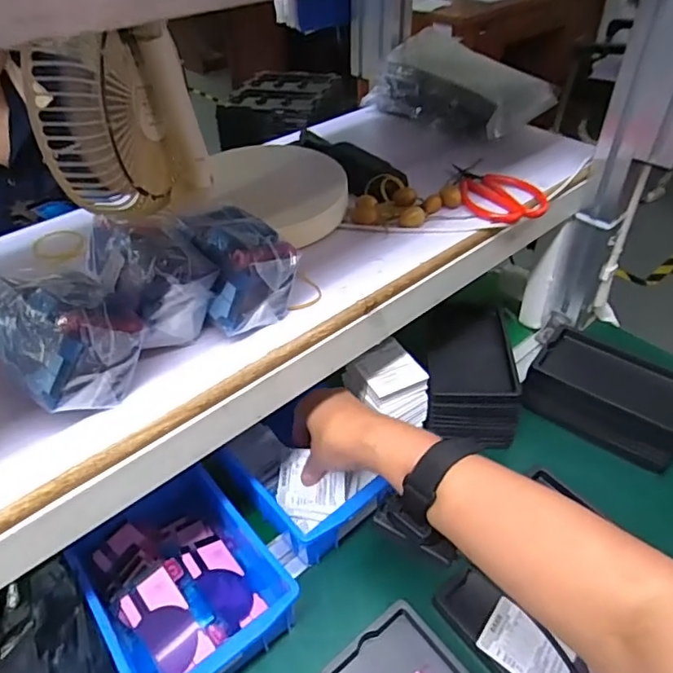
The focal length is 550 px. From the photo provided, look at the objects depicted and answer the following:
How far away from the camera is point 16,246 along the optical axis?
49.5cm

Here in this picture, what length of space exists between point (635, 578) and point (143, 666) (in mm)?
365

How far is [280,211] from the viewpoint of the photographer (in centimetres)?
51.2

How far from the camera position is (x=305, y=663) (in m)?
0.444

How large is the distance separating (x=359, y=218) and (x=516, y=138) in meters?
0.249

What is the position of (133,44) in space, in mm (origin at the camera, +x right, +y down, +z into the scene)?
(-162, -232, 434)

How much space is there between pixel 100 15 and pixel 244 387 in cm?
23.1

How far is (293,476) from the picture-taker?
53.5 cm

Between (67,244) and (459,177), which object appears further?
(459,177)

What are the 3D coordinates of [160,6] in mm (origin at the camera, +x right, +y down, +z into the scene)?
(-74, -138, 229)

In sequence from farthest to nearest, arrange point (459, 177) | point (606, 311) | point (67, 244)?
point (606, 311)
point (459, 177)
point (67, 244)

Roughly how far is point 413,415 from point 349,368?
3.24 inches

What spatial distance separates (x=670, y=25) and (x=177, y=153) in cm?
45.7

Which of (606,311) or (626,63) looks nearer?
(626,63)

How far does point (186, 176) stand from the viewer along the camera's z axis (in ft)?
1.654

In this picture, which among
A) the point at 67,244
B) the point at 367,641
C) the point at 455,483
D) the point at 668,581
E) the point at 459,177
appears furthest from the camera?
the point at 459,177

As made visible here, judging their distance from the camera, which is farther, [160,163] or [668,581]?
[160,163]

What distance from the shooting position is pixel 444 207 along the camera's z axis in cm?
52.9

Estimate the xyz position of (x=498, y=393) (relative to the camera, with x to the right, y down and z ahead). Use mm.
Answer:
(167, 59, 563)

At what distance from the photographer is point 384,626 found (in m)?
0.454

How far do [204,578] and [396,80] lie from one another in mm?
589

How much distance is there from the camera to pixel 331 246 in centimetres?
48.8

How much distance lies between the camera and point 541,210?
53.0 centimetres
